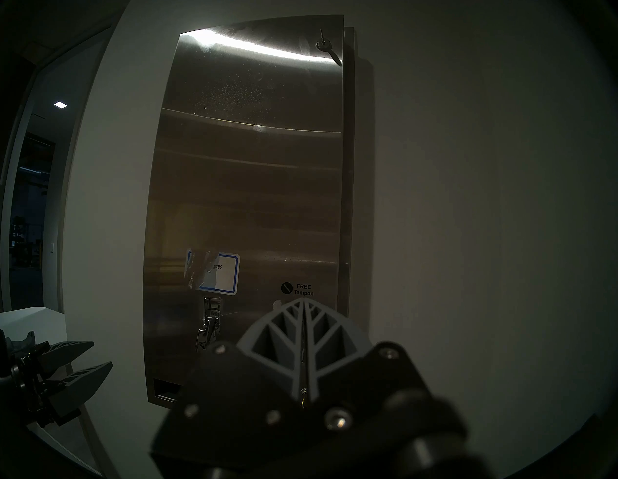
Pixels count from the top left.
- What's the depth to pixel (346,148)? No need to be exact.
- approximately 15 inches
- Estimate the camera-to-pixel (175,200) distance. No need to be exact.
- approximately 14 inches
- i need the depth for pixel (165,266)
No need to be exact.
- approximately 14 inches
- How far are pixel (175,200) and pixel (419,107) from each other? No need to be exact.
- approximately 17 inches
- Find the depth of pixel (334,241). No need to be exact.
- approximately 13 inches
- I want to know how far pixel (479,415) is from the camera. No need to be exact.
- approximately 13 inches
